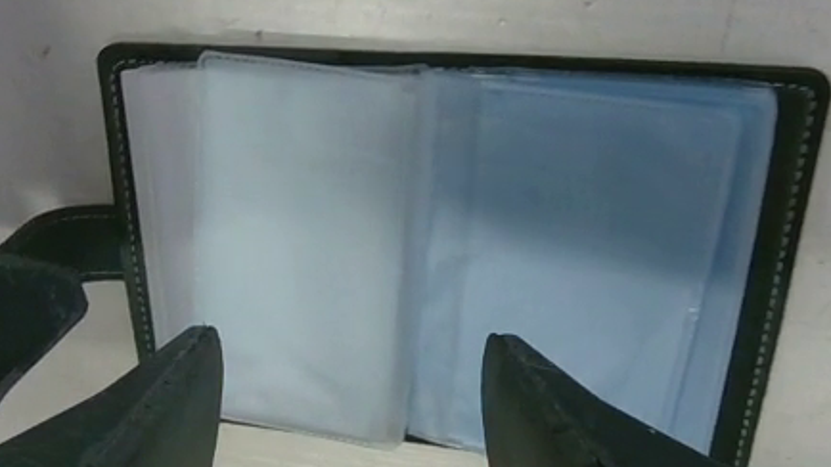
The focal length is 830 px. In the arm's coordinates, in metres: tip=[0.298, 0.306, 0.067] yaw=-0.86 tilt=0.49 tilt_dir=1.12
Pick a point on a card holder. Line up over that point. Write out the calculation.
Card holder: at (391, 203)
Going straight down, the gripper lands at: (396, 231)
Offset right in the image ≈ -0.002 m
Offset up in the image ≈ 0.007 m
Image right, in the arm's axes = (cos(yaw), sin(yaw)) = (cos(-0.86), sin(-0.86)) = (0.652, -0.758)
Image up, in the arm's axes = (-sin(yaw), cos(yaw)) = (0.758, 0.652)
Move = offset right × image right + offset up × image up = -0.002 × (0.652, -0.758) + 0.007 × (0.758, 0.652) = (0.004, 0.006) m
Target = tip + move = (0.298, 0.306) + (0.004, 0.006) = (0.302, 0.312) m
Distance to move = √(0.004² + 0.006²) = 0.007 m
Lined up before the move (within 0.02 m)? 0.007 < 0.02, so yes
